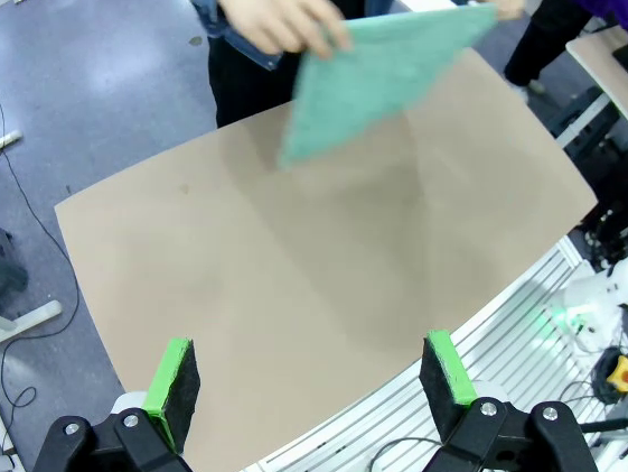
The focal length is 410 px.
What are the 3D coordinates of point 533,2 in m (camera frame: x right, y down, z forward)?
(2.077, -2.189, 2.990)

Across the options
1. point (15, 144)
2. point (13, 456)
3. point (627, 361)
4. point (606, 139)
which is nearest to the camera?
point (627, 361)

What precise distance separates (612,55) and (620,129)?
1259 mm

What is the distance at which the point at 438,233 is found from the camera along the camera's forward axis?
80.7 cm

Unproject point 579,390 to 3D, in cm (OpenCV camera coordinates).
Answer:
(70.5, 41.0, 86.3)

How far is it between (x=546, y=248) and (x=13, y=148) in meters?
2.318

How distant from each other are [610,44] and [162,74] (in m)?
2.451

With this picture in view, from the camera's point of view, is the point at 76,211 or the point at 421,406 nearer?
the point at 76,211

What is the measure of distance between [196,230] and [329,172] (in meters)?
0.292

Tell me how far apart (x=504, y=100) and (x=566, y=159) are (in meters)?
0.245

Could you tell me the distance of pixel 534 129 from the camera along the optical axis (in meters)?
0.997

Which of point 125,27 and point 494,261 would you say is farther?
point 125,27

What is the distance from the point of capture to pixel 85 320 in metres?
1.445

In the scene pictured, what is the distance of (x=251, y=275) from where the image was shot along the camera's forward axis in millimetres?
713

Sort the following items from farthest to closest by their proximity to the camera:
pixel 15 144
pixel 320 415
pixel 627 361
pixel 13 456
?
pixel 15 144 → pixel 13 456 → pixel 627 361 → pixel 320 415

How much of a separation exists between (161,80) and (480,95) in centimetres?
165.7

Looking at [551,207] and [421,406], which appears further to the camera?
[551,207]

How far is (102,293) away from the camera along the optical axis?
0.653m

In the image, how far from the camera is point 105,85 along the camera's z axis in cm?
190.4

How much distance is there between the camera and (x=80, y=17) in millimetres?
2107

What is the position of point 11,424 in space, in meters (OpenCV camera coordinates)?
(-1.236, 0.774, 1.203)

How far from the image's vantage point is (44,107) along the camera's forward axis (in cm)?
180.1

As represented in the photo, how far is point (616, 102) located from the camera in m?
1.368
